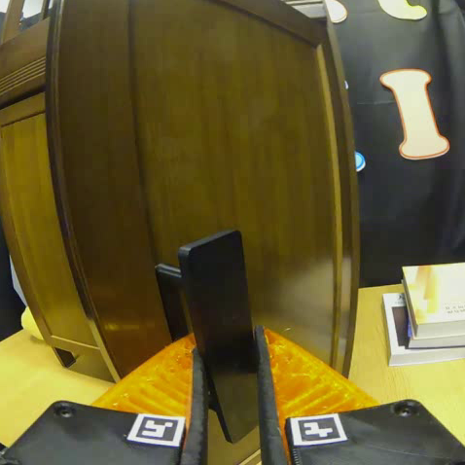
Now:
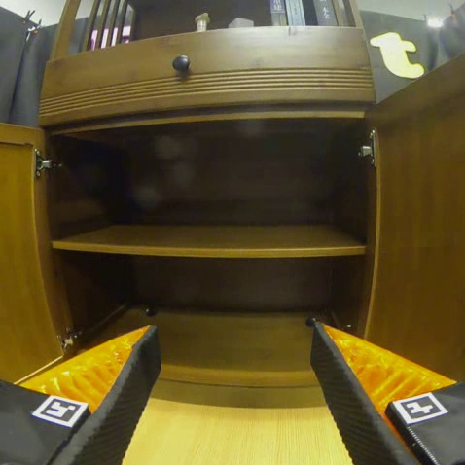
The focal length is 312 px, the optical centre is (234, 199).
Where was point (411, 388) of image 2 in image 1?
on the gripper
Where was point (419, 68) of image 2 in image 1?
[421, 10]
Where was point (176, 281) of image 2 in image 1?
hidden
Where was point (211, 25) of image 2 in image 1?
out of view
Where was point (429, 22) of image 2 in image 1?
out of view
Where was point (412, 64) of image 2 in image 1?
[412, 6]
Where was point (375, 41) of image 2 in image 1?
out of view
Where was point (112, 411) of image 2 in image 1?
on the gripper
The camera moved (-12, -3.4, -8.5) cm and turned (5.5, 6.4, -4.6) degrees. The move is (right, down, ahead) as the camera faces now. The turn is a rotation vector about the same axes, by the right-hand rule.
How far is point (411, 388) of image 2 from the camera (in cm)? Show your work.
In image 1: it moves with the camera, so can't triangulate
Depth ~ 7.5 cm
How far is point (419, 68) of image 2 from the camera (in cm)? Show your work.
In image 1: (421, 10)
Lens distortion: too large to triangulate
Depth ~ 101.9 cm
